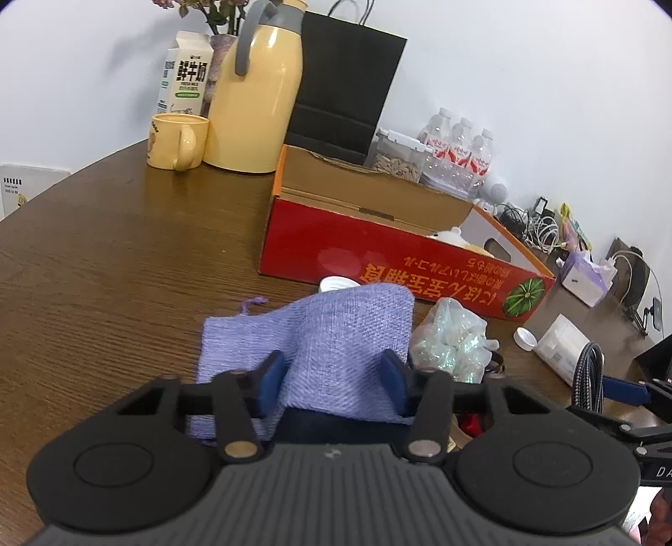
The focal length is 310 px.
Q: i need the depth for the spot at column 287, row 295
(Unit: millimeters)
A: about 249 millimeters
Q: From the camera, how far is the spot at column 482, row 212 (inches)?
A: about 18.1 inches
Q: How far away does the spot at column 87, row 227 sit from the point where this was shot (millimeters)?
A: about 236 millimeters
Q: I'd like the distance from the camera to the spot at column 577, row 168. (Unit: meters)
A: about 0.709 meters
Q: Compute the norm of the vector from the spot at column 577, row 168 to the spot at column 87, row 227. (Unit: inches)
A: about 45.1 inches
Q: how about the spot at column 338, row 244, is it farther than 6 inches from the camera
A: yes
